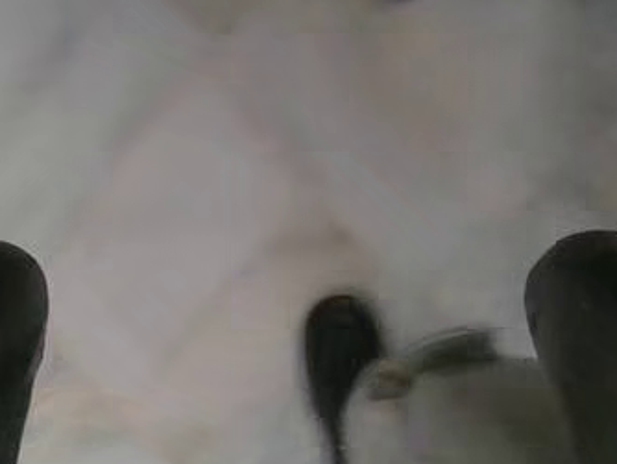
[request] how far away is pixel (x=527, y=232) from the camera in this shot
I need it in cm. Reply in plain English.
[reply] I'd say 60.2 centimetres.
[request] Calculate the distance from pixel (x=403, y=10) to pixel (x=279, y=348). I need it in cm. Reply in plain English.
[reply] approx 28.3 centimetres
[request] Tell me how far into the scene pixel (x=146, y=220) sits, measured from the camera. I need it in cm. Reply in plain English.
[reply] About 59.4 centimetres from the camera.
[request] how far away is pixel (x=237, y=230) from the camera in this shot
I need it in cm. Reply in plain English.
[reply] It's roughly 59.6 centimetres from the lens.
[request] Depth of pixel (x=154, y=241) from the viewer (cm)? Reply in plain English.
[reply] I'd estimate 59.4 centimetres.
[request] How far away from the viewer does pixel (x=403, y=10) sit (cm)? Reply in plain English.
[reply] Its depth is about 60.5 centimetres.
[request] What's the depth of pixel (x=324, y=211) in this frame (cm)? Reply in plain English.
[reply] Maybe 59.7 centimetres.
